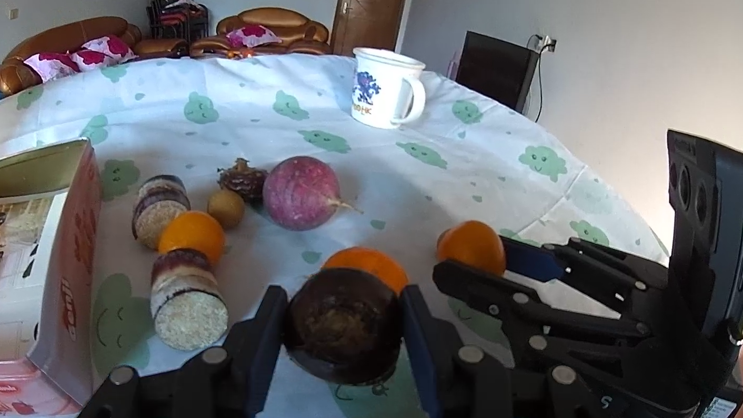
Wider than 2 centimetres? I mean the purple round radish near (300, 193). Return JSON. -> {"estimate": true}
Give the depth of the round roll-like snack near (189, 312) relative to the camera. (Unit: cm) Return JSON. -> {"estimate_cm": 12.6}
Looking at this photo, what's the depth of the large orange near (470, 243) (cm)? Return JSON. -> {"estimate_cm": 15.2}
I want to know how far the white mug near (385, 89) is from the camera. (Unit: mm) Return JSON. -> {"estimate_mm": 388}
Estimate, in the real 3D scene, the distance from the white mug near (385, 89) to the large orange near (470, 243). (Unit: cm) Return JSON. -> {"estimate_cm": 29.3}
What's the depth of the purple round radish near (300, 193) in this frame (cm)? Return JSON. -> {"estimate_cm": 19.7}
